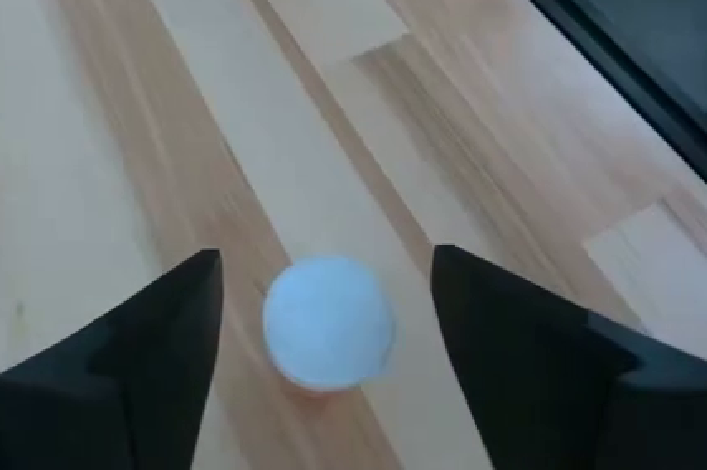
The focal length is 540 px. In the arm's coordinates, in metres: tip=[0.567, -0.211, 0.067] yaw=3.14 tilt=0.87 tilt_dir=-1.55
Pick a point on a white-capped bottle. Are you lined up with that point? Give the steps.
White-capped bottle: at (330, 325)
Where the gripper would land if lowered vertically: (324, 273)
Error right in the picture: about 0.001 m
Error up in the picture: about -0.010 m
Picture right, in the arm's axes = (cos(yaw), sin(yaw)) = (cos(3.14), sin(3.14)) = (-1.000, 0.002)
Picture up, in the arm's axes = (-sin(yaw), cos(yaw)) = (-0.002, -1.000)
Move = error right * picture right + error up * picture up = 0.001 * (-1.000, 0.002) + (-0.010) * (-0.002, -1.000) = (-0.001, 0.010) m
Goal = tip + move = (0.567, -0.211) + (-0.001, 0.010) = (0.566, -0.201) m
Length of the move = sqrt((-0.001)^2 + 0.010^2) = 0.010 m
Lined up (within 0.02 m)? 0.010 < 0.02, so yes
